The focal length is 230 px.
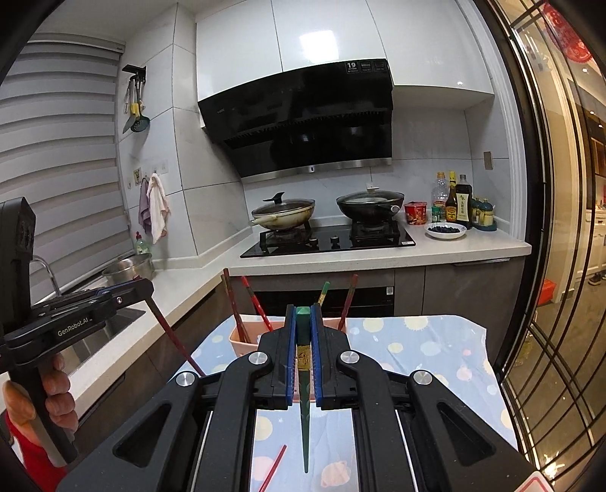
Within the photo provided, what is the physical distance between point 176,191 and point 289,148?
0.625 meters

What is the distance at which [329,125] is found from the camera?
3.365 feet

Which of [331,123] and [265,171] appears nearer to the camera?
[331,123]

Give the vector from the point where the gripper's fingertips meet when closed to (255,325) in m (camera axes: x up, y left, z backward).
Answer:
(-0.086, 0.085, -0.259)

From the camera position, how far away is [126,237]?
1.006 m

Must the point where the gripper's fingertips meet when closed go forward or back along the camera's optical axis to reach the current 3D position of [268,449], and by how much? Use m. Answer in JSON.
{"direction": "forward", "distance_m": 0.140}

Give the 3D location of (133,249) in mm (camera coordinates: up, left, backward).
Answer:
(30, 946, -1052)

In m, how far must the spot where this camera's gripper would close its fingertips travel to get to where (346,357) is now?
0.054

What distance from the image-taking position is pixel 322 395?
64mm

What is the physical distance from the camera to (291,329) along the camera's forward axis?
97 mm

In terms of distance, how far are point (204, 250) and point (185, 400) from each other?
1.063 metres

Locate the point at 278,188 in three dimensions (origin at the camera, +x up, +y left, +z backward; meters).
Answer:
(0.402, 0.156, -1.383)

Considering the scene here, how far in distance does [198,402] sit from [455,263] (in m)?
0.911

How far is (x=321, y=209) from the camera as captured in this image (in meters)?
1.372

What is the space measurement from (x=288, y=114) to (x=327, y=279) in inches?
28.86

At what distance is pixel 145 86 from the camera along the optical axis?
734 millimetres

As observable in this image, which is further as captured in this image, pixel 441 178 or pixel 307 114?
pixel 441 178

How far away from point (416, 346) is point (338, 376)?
0.467 m

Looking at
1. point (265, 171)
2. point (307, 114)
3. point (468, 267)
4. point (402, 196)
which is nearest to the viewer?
point (468, 267)

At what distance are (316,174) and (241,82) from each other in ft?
2.212

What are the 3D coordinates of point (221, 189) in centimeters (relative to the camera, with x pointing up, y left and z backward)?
(34.9, 44.9, -117.9)

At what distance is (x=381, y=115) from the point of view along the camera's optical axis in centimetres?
90.8

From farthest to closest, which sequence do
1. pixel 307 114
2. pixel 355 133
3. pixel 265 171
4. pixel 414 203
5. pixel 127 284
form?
pixel 265 171
pixel 414 203
pixel 355 133
pixel 307 114
pixel 127 284

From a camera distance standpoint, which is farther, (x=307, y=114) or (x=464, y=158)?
(x=464, y=158)

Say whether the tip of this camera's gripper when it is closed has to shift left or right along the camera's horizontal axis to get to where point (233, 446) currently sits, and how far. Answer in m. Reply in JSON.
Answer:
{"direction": "left", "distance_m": 0.019}

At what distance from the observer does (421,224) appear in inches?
44.29

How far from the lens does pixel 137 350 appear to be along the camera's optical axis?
1.534ft
